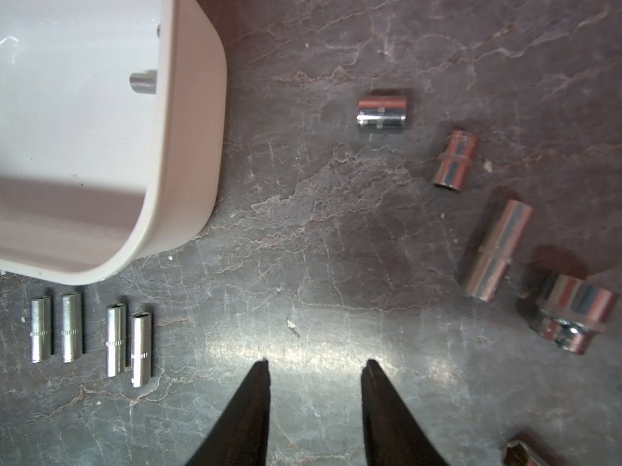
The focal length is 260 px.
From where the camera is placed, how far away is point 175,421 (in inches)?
7.44

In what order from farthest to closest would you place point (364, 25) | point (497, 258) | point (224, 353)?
point (224, 353)
point (364, 25)
point (497, 258)

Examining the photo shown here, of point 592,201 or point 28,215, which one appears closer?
point 592,201

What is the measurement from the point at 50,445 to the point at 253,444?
0.874 feet

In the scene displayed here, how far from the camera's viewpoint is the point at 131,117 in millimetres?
183

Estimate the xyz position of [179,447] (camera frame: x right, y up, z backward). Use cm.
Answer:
(-9.4, -14.2, -18.9)

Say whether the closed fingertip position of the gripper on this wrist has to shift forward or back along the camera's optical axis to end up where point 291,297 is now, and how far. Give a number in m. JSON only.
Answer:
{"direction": "forward", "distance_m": 0.069}

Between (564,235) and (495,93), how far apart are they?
7.6cm

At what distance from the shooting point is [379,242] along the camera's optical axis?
0.152 metres

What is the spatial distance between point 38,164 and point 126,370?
0.544ft

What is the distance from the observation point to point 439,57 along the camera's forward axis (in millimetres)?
141

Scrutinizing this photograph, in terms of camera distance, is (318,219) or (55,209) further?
(55,209)

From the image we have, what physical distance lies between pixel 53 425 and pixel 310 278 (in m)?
0.248

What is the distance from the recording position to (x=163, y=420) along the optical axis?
19.1 centimetres

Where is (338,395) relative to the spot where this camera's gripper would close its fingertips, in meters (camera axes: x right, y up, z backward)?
(0.016, -0.043, -0.065)

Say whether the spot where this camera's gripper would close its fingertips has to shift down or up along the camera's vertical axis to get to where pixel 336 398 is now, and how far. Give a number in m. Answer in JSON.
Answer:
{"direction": "down", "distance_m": 0.045}

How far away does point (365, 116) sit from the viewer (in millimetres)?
136

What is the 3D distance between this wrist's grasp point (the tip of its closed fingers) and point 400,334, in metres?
0.075

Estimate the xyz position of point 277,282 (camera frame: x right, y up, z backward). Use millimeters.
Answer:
(-21, -29, -167)

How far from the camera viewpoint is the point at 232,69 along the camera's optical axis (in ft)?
0.553

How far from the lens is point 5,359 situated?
0.745ft

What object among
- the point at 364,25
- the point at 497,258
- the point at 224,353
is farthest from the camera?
the point at 224,353

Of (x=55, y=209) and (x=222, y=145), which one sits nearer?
(x=222, y=145)

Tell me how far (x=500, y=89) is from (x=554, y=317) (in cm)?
10.7

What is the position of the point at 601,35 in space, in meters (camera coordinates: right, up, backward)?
(0.140, 0.089, -0.124)

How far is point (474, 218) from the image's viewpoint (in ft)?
0.459

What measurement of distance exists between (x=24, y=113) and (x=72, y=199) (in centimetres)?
8.1
